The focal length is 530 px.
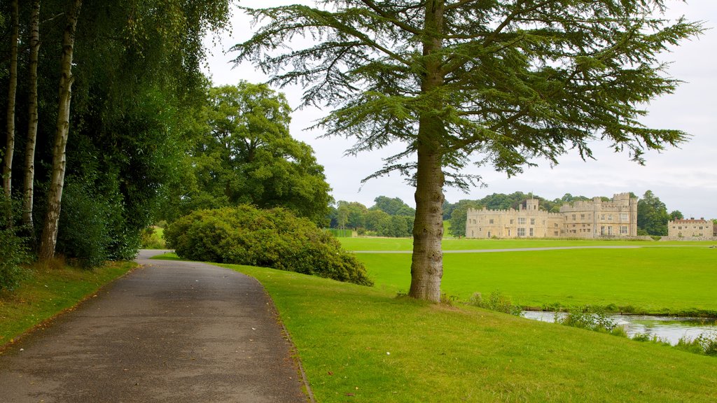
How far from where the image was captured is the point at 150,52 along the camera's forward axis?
504 inches

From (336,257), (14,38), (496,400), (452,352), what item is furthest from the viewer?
(336,257)

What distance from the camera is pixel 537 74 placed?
1052 centimetres

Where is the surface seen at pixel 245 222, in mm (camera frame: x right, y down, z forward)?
(-5712, 1079, 26531)

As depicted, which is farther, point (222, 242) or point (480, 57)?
point (222, 242)

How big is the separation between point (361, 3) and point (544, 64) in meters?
4.43

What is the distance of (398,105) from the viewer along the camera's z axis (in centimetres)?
881

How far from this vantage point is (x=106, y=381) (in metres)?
5.68

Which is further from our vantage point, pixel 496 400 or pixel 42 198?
pixel 42 198

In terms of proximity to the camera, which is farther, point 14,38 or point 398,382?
point 14,38

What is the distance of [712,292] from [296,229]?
875 inches

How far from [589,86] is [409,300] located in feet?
19.4

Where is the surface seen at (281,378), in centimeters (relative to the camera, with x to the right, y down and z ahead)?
(-88, 202, 598)

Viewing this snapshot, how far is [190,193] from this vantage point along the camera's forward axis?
3541cm

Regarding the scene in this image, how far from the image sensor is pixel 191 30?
13.1 meters

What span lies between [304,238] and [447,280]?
1174 cm

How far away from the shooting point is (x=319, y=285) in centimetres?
1570

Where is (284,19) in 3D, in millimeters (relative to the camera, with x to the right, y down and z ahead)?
(-1545, -3800, 10984)

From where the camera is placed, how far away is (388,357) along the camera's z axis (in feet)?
23.1

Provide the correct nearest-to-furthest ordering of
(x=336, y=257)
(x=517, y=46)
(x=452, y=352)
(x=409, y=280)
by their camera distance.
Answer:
1. (x=452, y=352)
2. (x=517, y=46)
3. (x=336, y=257)
4. (x=409, y=280)

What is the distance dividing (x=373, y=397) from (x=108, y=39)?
37.1 feet

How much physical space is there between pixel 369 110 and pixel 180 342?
4.75m

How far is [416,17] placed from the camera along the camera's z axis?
1314 centimetres
